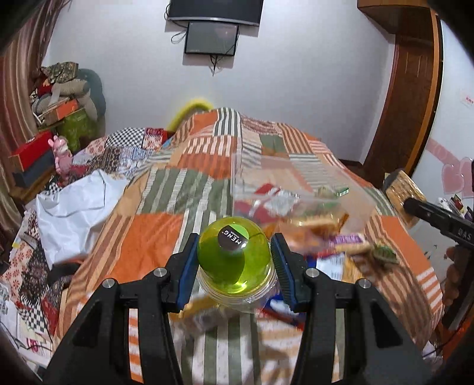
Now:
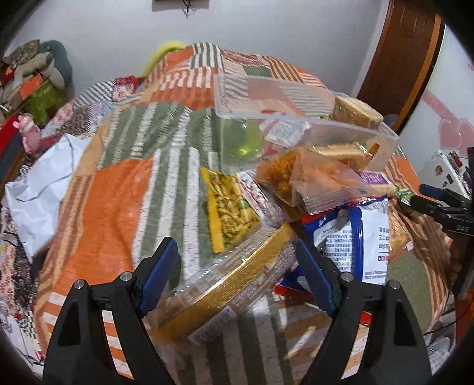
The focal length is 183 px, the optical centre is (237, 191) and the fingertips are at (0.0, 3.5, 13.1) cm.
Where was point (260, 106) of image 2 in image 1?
[269, 176]
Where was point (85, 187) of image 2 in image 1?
[124, 224]
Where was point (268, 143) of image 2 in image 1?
[266, 210]
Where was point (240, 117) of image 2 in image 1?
[249, 190]
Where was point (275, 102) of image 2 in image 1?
[283, 171]
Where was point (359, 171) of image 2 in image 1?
[334, 235]
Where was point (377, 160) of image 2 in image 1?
[355, 223]
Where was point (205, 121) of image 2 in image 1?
[222, 191]
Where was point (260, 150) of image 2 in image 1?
[259, 217]
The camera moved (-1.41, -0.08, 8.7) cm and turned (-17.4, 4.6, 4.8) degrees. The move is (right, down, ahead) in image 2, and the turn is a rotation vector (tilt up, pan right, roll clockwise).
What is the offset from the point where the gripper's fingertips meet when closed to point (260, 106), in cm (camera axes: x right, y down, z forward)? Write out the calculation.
In image 1: (269, 176)
Lens distortion: too large to triangulate
Depth by eye: about 29.0 cm
Right of the camera: about 4.0 cm
Down from the camera: about -14.7 cm
Offset = (right, down, depth) - fingertips = (4.0, -14.7, 29.0) - (0.0, 3.5, 13.1) = (4.0, -18.2, 15.9) cm
Would the fingertips close on that exact spot? no
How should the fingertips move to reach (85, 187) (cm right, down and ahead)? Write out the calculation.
In image 1: (124, 224)
Lens distortion: too large to triangulate
Depth by eye: about 18.8 cm
Right of the camera: about -21.3 cm
Down from the camera: about -0.5 cm
Offset = (right, down, depth) - fingertips = (-21.3, -0.5, 18.8) - (0.0, 3.5, 13.1) = (-21.3, -4.0, 5.7) cm
Would the fingertips close on that exact spot? no
